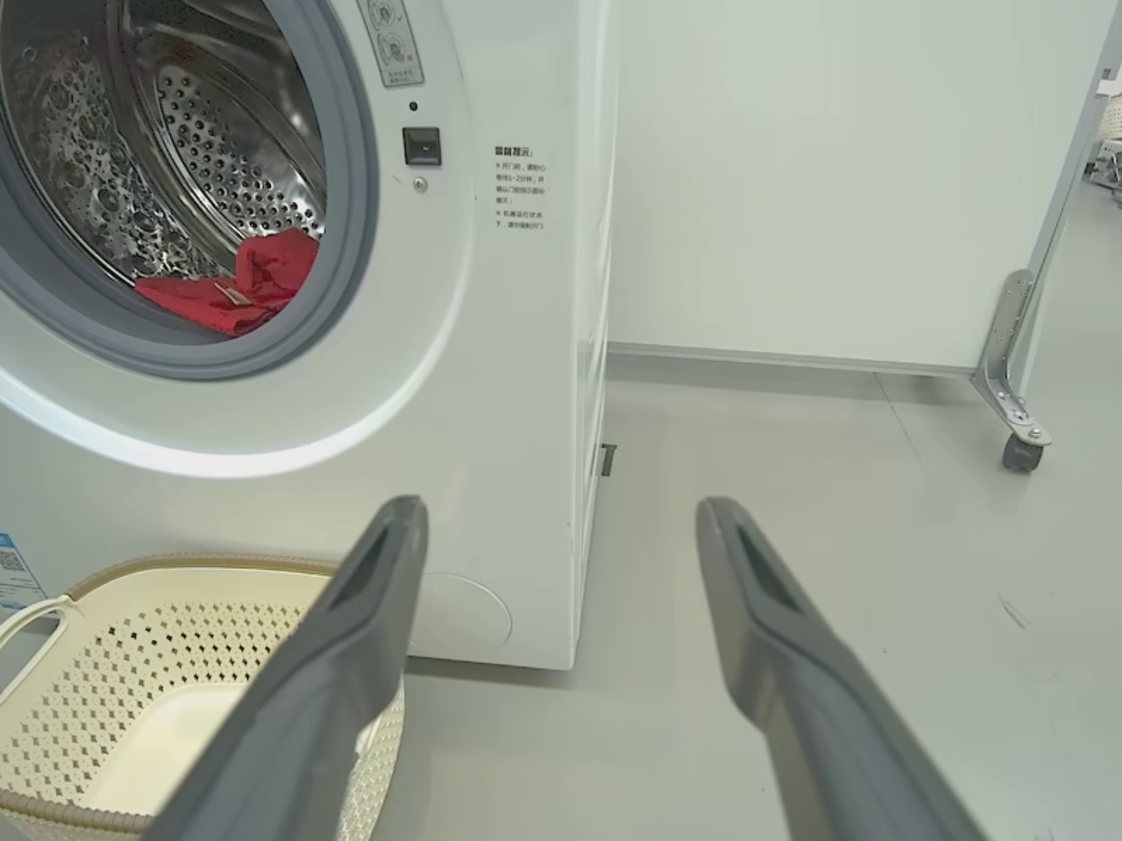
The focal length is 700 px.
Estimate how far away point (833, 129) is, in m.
0.81
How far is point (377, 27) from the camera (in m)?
0.35
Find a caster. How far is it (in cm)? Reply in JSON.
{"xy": [1018, 452], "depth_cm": 86.0}
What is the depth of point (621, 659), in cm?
62.4
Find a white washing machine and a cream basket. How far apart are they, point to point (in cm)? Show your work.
White washing machine: at (82, 113), depth: about 62.9 cm
Cream basket: at (69, 754), depth: about 49.5 cm
Gap across the image: about 54.1 cm
Depth gap = 62.9 - 49.5 = 13.4 cm
Straight-line distance = sqrt(gap across the image^2 + depth gap^2) = sqrt(54.1^2 + 13.4^2) = 55.7 cm
